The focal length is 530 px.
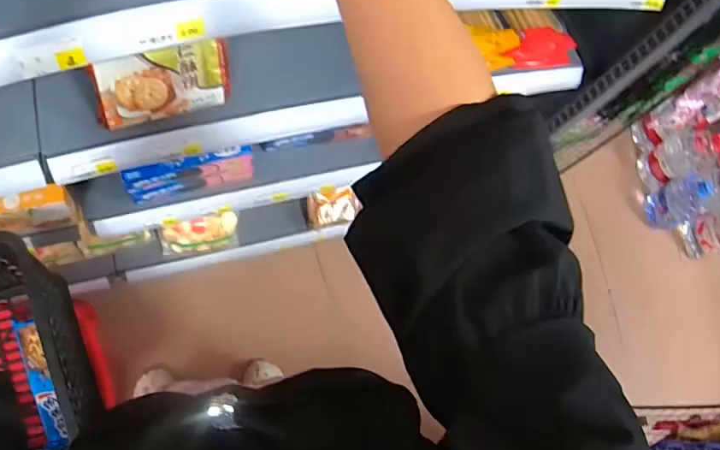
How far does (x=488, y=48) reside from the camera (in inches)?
28.85

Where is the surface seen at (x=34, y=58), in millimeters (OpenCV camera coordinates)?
(-268, -144, 370)

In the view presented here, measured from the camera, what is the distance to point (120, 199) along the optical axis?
843mm

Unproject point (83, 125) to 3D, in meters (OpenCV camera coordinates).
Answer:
(-0.355, -0.132, 0.613)

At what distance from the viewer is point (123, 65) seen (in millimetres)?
549

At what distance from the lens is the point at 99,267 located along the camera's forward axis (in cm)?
117.5

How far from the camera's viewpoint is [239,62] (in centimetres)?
67.0

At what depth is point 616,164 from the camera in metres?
1.97

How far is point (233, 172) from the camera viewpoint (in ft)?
2.93

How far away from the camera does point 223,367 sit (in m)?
1.30

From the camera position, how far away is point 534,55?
2.718 ft
